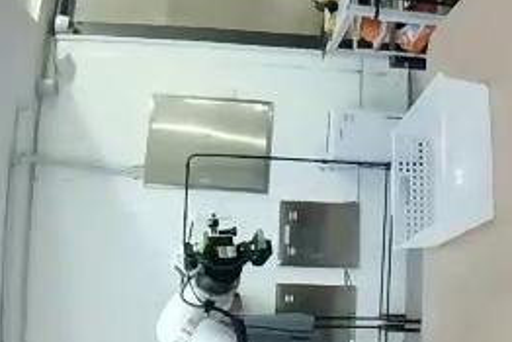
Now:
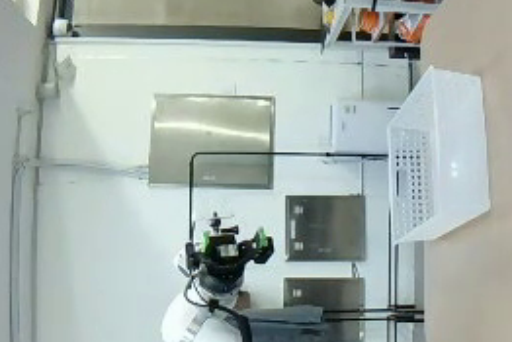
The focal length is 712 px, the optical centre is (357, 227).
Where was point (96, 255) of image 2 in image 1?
[89, 253]
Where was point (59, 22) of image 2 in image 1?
[61, 19]
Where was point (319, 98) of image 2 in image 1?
[317, 105]
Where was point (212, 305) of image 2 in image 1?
[207, 306]
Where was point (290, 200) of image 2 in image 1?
[285, 205]
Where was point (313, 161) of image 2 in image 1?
[310, 167]
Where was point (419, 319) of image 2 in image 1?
[410, 328]
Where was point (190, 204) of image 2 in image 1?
[185, 205]
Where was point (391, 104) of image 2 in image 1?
[389, 113]
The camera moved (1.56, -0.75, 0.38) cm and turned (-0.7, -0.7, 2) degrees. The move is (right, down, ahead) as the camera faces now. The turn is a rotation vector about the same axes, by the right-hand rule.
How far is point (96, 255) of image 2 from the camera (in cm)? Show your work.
Same point in image 1: (89, 253)
Lens distortion: too large to triangulate
Depth ≈ 391.0 cm
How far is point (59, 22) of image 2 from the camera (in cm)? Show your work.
Same point in image 1: (61, 19)
Lens distortion: too large to triangulate
Depth ≈ 385.4 cm
